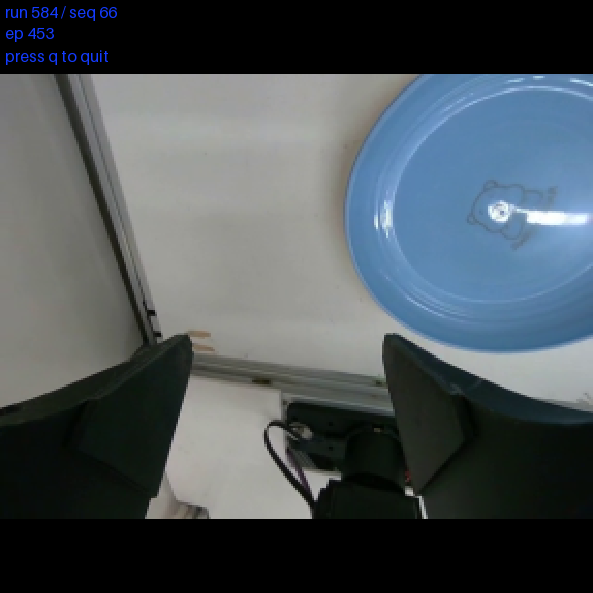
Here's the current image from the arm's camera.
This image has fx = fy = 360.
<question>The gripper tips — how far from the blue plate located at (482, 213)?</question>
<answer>178 millimeters</answer>
